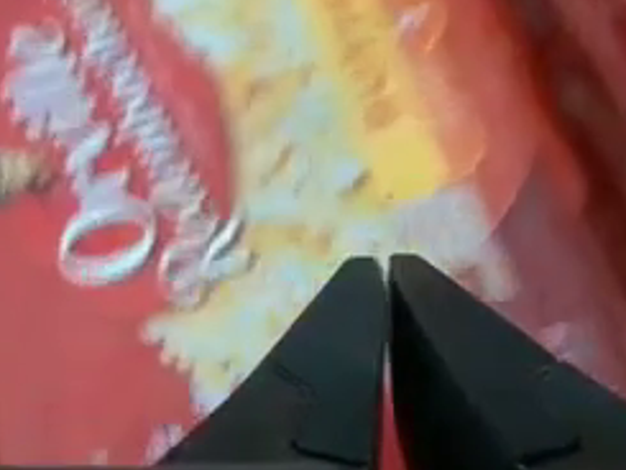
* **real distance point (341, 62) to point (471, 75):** 24 millimetres
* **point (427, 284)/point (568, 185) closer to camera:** point (427, 284)
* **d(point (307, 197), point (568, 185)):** 46 millimetres
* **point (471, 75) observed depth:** 149 millimetres
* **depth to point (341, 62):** 152 millimetres
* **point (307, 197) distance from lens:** 147 millimetres
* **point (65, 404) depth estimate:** 145 millimetres
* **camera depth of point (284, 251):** 145 millimetres
